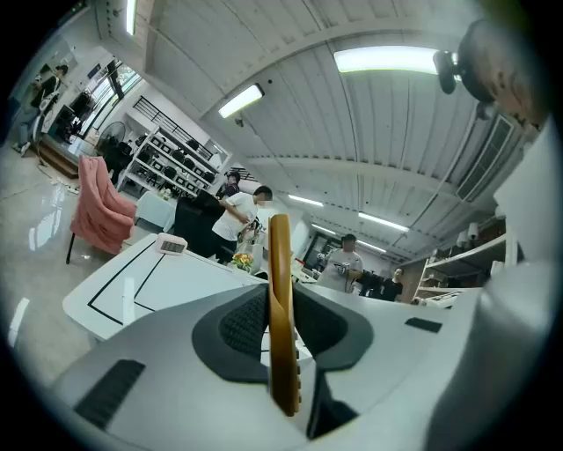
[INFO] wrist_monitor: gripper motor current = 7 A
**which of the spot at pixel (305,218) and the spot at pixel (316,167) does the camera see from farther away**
the spot at pixel (305,218)

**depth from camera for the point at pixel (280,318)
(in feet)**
0.3 feet

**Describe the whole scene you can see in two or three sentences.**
A wide fisheye view shows a bright indoor workspace with a white ribbed ceiling, strip lights and shelves along the sides. Several people are standing around the room, and a pink-covered chair sits near a white table on the left. In the foreground, dark gripper fingers hold a long yellow-brown object upright.

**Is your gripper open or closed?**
Closed around an object.

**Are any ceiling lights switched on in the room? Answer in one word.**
Yes

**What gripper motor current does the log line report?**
7 A

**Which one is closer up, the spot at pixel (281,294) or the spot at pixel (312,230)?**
the spot at pixel (281,294)

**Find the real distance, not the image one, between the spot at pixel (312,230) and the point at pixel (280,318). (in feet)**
18.9 feet

